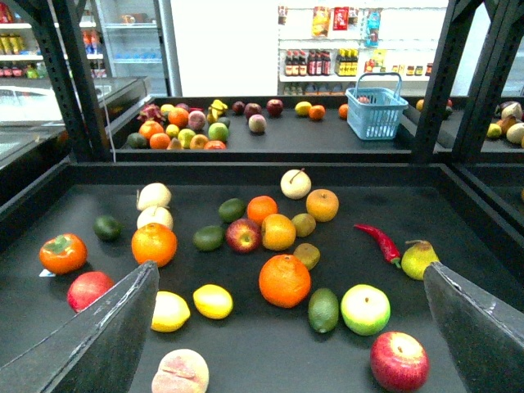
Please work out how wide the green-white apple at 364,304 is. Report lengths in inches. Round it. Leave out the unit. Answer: 3
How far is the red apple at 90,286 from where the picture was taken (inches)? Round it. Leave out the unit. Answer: 23
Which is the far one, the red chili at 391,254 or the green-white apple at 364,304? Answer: red chili
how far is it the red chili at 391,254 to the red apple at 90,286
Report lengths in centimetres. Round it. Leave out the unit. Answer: 60
